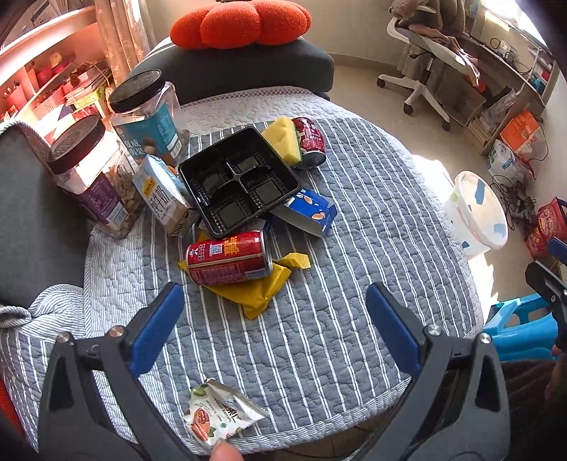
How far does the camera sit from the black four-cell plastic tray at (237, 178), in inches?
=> Its depth is about 9.3 inches.
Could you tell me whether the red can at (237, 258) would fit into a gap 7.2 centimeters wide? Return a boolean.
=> true
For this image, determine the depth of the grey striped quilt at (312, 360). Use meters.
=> 0.211 meters.
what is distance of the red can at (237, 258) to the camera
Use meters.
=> That's 0.197 meters.
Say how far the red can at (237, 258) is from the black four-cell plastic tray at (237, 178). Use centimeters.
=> Around 9.1 centimeters.
